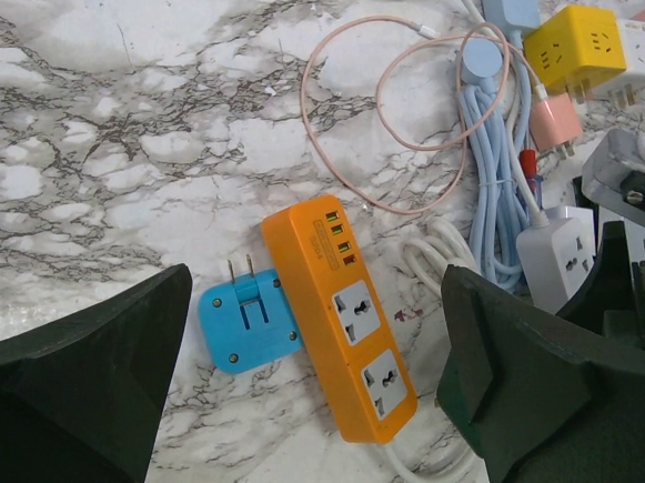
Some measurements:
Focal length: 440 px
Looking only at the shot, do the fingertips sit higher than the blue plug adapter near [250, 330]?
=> Yes.
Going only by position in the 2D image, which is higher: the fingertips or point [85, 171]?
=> Point [85, 171].
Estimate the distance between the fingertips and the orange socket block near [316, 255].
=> About 12.4 centimetres.
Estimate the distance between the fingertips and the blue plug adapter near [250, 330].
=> About 14.5 centimetres.
